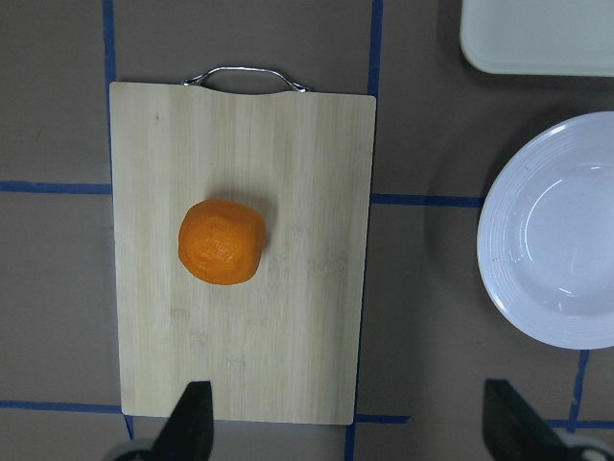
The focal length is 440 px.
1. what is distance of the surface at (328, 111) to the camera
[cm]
41
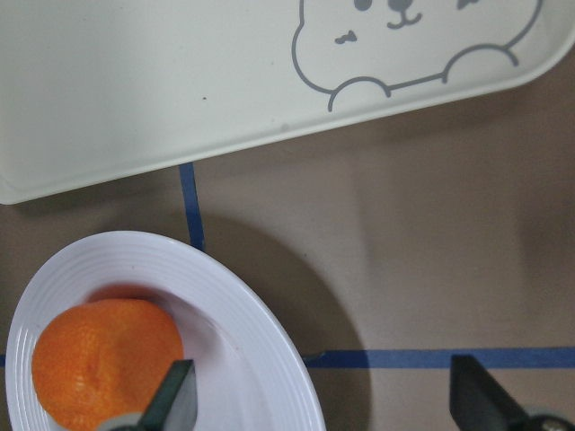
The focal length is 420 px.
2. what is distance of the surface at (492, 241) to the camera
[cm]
19
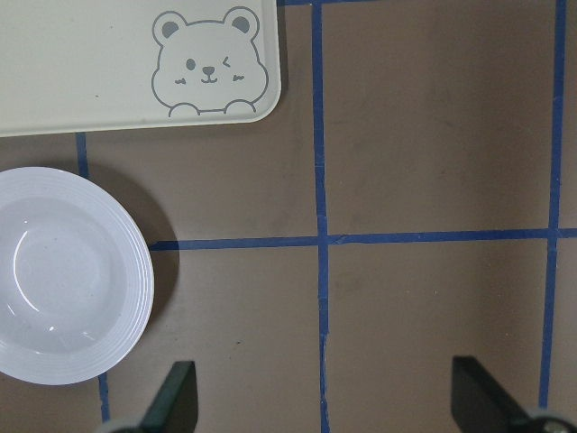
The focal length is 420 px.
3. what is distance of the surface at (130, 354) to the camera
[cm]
45
